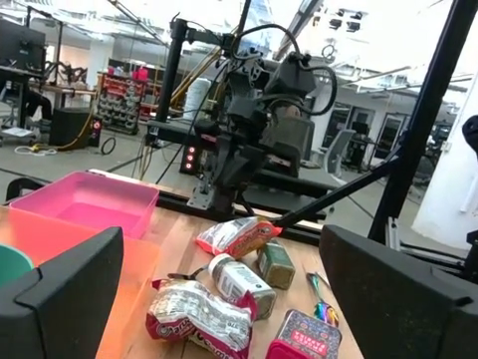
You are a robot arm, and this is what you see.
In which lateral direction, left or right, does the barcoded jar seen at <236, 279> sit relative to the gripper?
Right
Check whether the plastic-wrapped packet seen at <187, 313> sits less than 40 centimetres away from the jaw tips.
Yep
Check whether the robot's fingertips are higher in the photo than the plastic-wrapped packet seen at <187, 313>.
Yep
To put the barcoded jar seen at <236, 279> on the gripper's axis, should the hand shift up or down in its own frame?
Down
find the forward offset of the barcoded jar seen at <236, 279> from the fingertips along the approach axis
About 282 millimetres
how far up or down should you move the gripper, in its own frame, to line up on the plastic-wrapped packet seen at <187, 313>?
189 millimetres down
